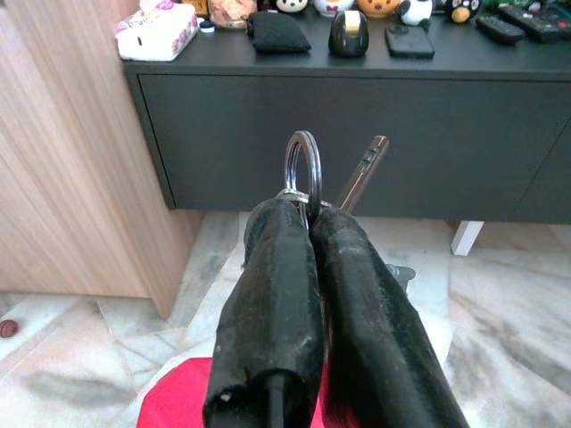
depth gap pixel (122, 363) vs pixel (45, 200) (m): 0.189
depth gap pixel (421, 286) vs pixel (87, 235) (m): 0.277
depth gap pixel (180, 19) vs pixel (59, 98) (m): 0.163
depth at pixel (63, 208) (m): 0.662
